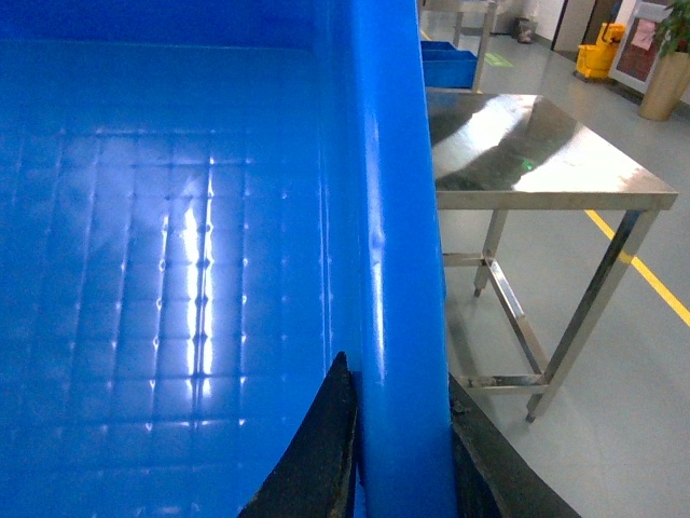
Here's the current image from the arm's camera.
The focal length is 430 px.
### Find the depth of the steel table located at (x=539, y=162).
0.901 m

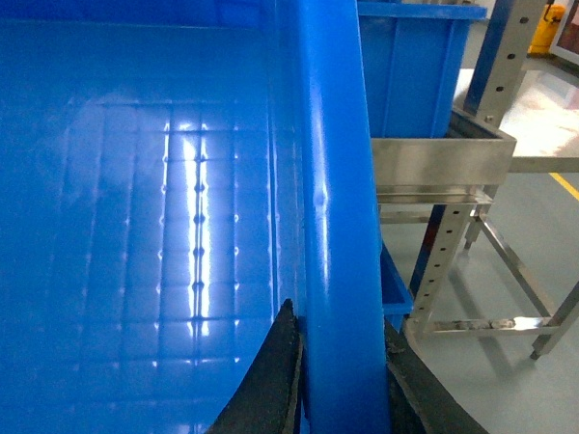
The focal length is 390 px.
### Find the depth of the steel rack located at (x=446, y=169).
0.566 m

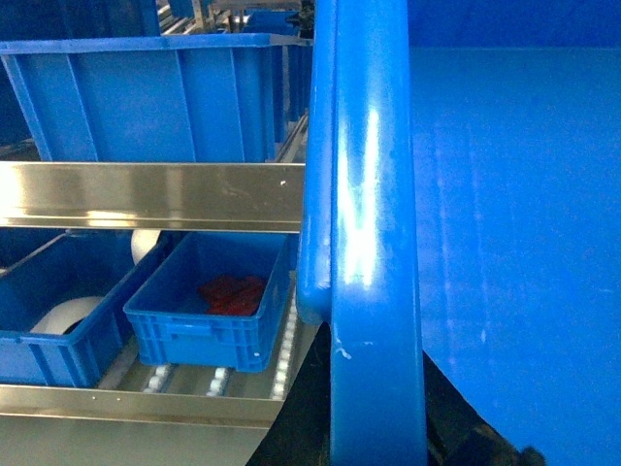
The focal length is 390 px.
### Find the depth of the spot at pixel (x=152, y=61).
0.457 m

